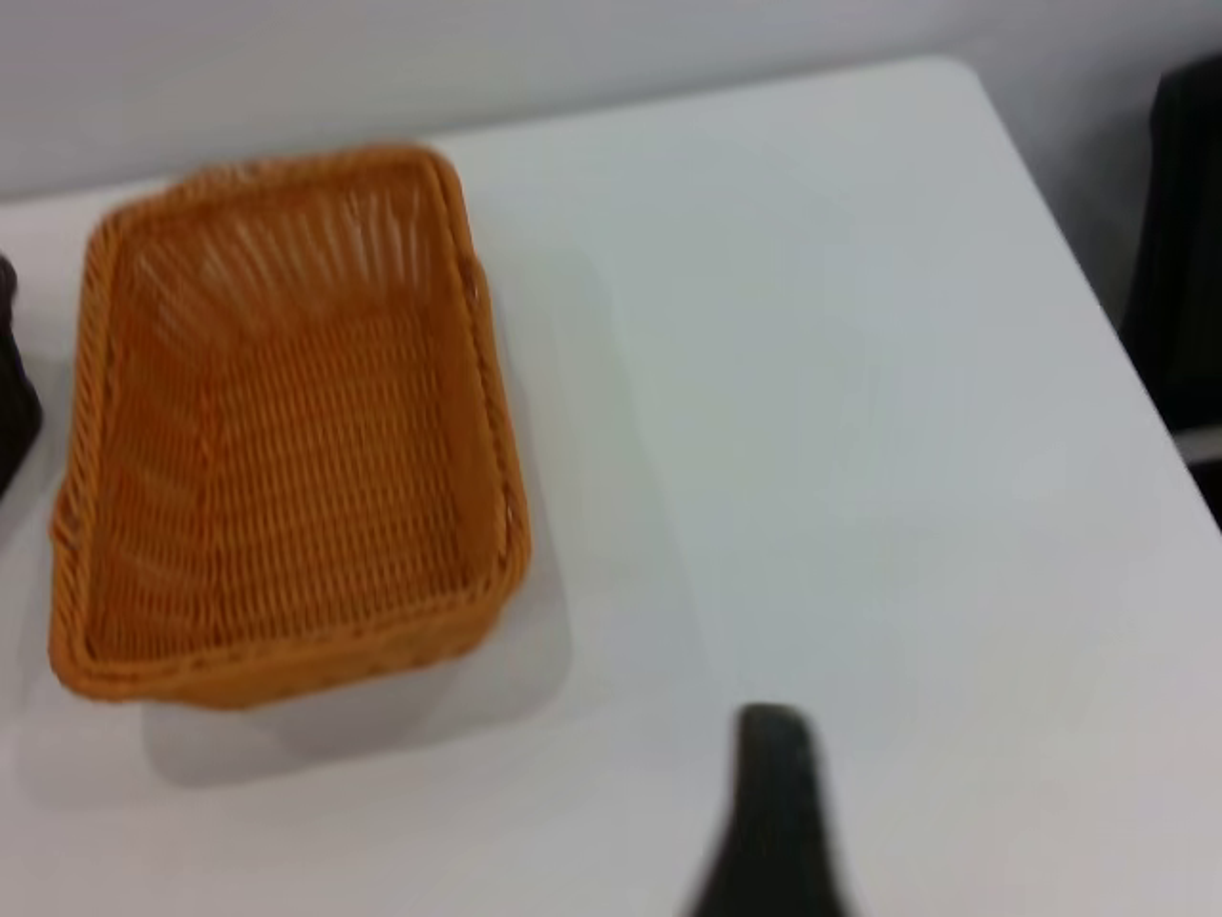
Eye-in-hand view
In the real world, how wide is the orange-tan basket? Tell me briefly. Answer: The true width of the orange-tan basket is 19.0 cm.
